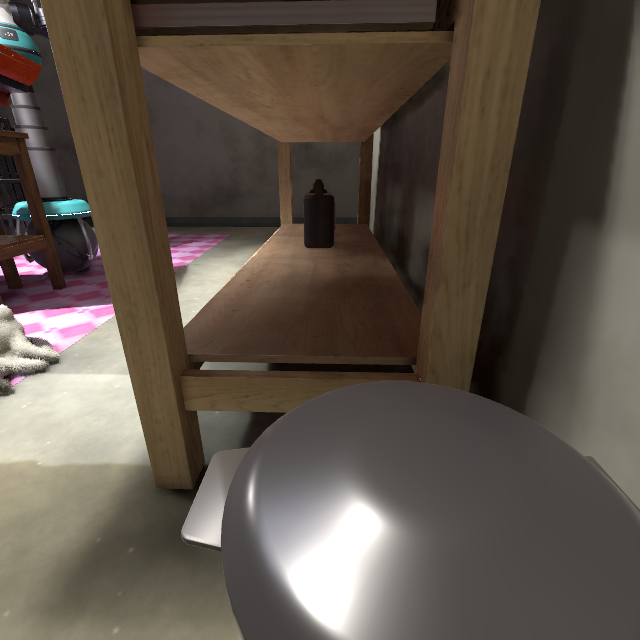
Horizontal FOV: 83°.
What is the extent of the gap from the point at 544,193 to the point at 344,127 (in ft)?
3.491

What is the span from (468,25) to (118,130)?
422 millimetres

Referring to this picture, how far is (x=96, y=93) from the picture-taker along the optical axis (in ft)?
1.395

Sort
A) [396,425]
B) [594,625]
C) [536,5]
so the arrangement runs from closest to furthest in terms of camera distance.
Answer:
[594,625], [396,425], [536,5]

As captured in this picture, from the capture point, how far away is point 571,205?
0.401 metres

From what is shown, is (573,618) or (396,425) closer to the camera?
(573,618)

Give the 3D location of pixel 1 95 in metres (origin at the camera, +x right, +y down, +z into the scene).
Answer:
(-1.294, -0.912, 1.462)

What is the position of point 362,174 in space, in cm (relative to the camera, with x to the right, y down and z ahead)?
(24.5, -83.9, 207.5)

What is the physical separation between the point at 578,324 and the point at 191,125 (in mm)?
3890

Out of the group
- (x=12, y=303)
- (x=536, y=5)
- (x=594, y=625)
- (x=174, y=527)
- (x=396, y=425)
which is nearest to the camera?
(x=594, y=625)

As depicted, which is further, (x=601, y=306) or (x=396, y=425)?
(x=601, y=306)

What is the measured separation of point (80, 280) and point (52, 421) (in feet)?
4.443

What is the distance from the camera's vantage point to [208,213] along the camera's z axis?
3.757 meters

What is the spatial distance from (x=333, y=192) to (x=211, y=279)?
6.939 feet

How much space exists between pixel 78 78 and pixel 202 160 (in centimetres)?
351.3

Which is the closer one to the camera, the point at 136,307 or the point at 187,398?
the point at 136,307

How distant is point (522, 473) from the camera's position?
0.203m

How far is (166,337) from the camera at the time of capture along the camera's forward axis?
55.2 centimetres

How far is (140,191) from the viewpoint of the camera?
0.473m

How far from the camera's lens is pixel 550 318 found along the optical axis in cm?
43.7

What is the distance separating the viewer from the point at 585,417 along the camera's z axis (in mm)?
375

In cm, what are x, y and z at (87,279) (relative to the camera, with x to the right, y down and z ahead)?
(-126.6, -22.0, 195.9)

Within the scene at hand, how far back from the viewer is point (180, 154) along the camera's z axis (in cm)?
354.9
